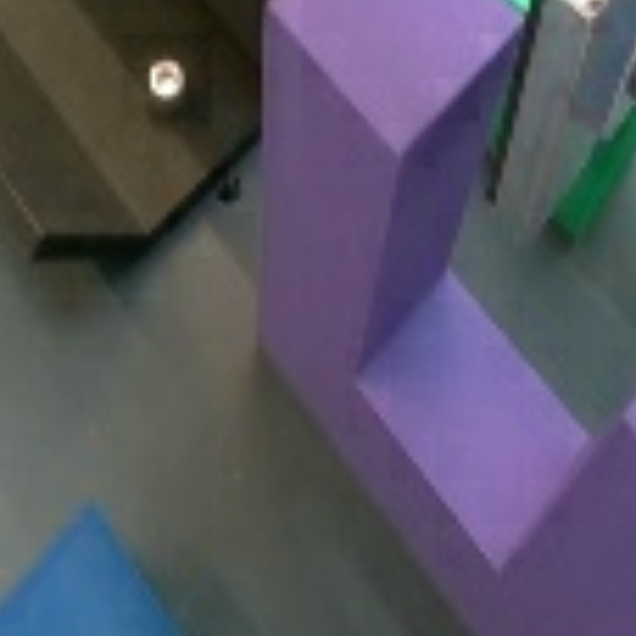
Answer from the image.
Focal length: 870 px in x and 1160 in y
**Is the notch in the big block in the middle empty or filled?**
Empty

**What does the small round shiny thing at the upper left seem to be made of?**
It seems to be made of metal.

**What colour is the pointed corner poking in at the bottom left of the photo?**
It is blue.

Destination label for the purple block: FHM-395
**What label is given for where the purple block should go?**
FHM-395

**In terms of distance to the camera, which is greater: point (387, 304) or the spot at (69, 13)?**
spot at (69, 13)

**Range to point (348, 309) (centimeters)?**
17.0

